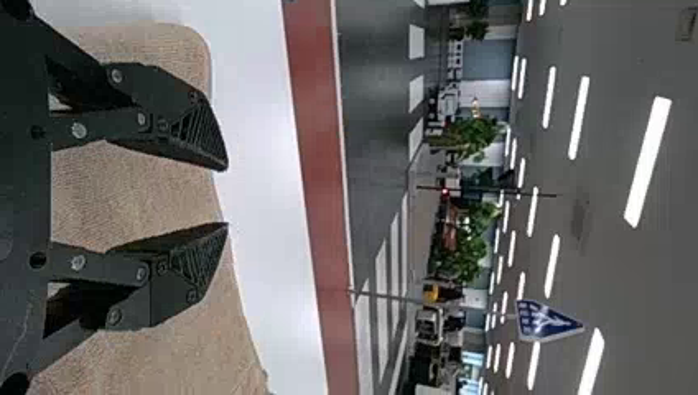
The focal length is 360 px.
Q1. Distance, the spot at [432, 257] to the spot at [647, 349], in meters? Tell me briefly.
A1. The direct distance between the spot at [432, 257] and the spot at [647, 349] works out to 7.256m.

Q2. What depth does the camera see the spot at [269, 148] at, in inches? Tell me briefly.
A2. The z-distance from the camera to the spot at [269, 148] is 16.4in.

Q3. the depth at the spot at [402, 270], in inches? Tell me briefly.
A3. The range from the camera to the spot at [402, 270] is 261.8in.

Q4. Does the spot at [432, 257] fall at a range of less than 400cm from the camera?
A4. no

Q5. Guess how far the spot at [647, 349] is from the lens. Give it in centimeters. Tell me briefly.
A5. From where the picture was taken, the spot at [647, 349] is about 317.6cm away.

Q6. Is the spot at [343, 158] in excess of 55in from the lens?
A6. yes

